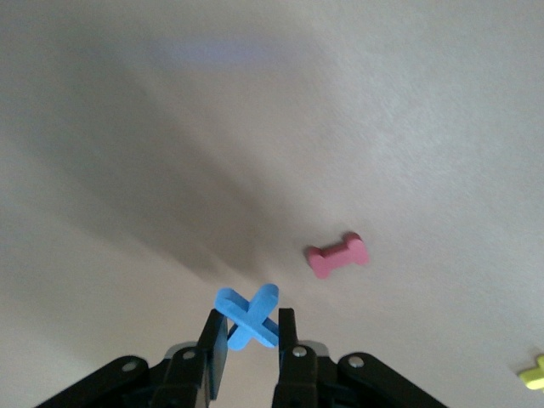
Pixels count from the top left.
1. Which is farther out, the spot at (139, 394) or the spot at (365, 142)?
spot at (365, 142)
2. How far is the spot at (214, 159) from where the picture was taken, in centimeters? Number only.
16.8
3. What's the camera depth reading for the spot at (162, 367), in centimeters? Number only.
11.6
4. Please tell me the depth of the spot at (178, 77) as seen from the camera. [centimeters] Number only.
15.4
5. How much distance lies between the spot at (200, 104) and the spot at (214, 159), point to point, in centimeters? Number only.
2.7
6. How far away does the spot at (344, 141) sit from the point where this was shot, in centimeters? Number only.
16.3
